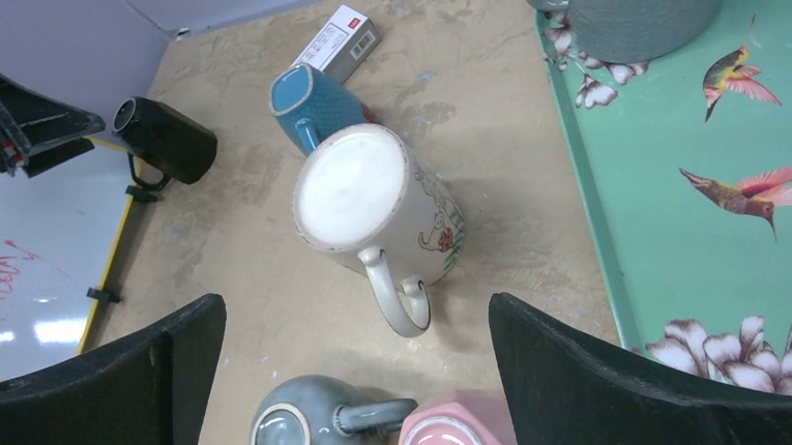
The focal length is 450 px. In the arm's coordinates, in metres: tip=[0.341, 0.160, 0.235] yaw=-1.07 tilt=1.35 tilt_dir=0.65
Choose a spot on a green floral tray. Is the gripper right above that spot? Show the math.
Green floral tray: pixel (677, 121)
Where the gripper would land: (524, 382)
Offset right in the image ≈ 0.132 m
Offset up in the image ≈ 0.169 m
Image right, in the arm's axes = (cos(yaw), sin(yaw)) = (cos(-1.07), sin(-1.07)) = (0.480, -0.877)
Image up, in the arm's axes = (-sin(yaw), cos(yaw)) = (0.877, 0.480)
Move = offset right * image right + offset up * image up = 0.132 * (0.480, -0.877) + 0.169 * (0.877, 0.480) = (0.212, -0.035) m
New position = tip + move = (0.341, 0.160) + (0.212, -0.035) = (0.553, 0.125) m
Distance to move = sqrt(0.212^2 + (-0.035)^2) = 0.215 m
Lined up (within 0.02 m)? 0.215 >= 0.02, so no
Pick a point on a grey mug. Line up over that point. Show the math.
Grey mug: pixel (628, 31)
Where the gripper would land: (524, 382)
Offset right in the image ≈ 0.118 m
Offset up in the image ≈ 0.230 m
Image right, in the arm's axes = (cos(yaw), sin(yaw)) = (cos(-1.07), sin(-1.07)) = (0.480, -0.877)
Image up, in the arm's axes = (-sin(yaw), cos(yaw)) = (0.877, 0.480)
Move = offset right * image right + offset up * image up = 0.118 * (0.480, -0.877) + 0.230 * (0.877, 0.480) = (0.258, 0.007) m
New position = tip + move = (0.341, 0.160) + (0.258, 0.007) = (0.599, 0.167) m
Distance to move = sqrt(0.258^2 + 0.007^2) = 0.258 m
Already lined up (within 0.02 m)? 0.258 >= 0.02, so no
